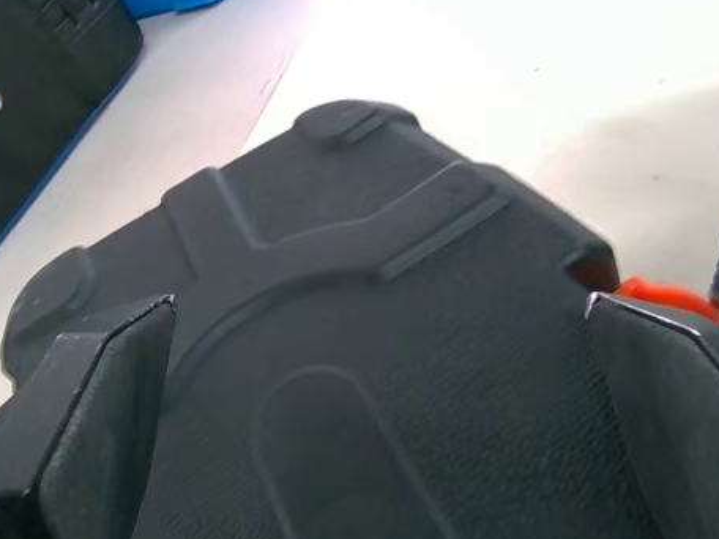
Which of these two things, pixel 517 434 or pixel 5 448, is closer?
pixel 5 448

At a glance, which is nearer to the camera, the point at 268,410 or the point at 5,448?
the point at 5,448

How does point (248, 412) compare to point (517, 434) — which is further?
point (248, 412)

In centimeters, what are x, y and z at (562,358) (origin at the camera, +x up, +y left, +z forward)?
(-1.5, -3.3, 10.4)

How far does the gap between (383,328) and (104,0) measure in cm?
38.1

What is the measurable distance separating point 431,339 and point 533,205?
36 mm

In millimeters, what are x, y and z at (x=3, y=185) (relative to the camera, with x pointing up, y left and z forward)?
(46, 193, 329)

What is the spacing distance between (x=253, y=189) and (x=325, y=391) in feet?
0.26

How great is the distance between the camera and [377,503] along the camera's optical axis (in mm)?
99

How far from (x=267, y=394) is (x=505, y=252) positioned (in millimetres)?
54

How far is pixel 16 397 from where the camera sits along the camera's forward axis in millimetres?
65

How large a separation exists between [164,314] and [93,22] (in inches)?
14.60

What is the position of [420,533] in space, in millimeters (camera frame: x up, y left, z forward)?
(-40, -9, 94)

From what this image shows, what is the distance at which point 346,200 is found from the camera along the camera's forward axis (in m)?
0.16

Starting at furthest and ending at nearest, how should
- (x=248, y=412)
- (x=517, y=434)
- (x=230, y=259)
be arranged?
(x=230, y=259) > (x=248, y=412) > (x=517, y=434)

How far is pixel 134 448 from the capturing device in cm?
7.7

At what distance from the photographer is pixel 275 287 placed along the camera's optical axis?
0.14 m

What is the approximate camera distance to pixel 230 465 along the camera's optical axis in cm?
11.2

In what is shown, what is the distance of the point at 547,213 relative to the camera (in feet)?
0.41

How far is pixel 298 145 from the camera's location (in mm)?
184

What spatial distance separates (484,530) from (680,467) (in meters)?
0.03

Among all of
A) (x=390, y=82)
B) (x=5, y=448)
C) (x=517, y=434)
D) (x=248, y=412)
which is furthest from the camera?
(x=390, y=82)

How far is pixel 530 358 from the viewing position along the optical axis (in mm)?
105
